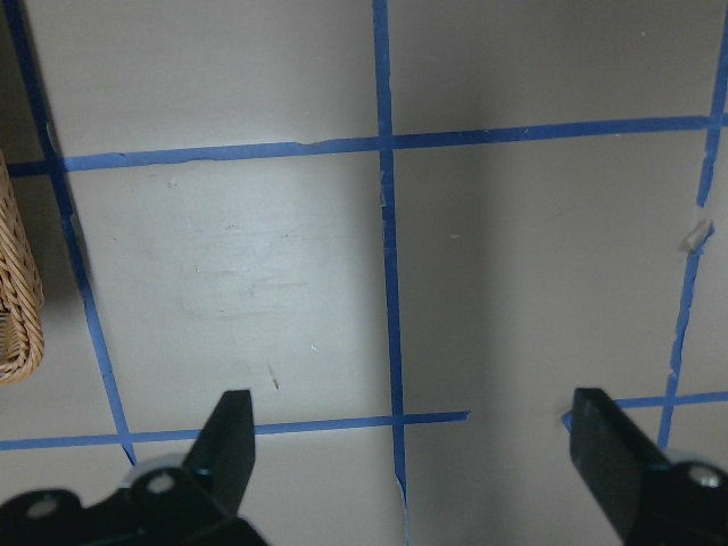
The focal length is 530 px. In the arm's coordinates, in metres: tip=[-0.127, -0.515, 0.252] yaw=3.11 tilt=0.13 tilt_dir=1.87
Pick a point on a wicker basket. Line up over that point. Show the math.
Wicker basket: at (21, 292)
Spot straight below the gripper: (380, 212)
Offset right in the picture ≈ -0.232 m
Offset up in the picture ≈ -0.031 m
Picture right, in the arm's axes = (cos(yaw), sin(yaw)) = (cos(3.11), sin(3.11)) = (-1.000, 0.032)
Picture up, in the arm's axes = (-sin(yaw), cos(yaw)) = (-0.032, -1.000)
Move = offset right × picture right + offset up × picture up = -0.232 × (-1.000, 0.032) + (-0.031) × (-0.032, -1.000) = (0.233, 0.024) m
New position = tip + move = (-0.127, -0.515) + (0.233, 0.024) = (0.106, -0.491) m
Length of the move = √(0.233² + 0.024²) = 0.234 m
Already lined up (within 0.02 m)? 0.234 ≥ 0.02, so no
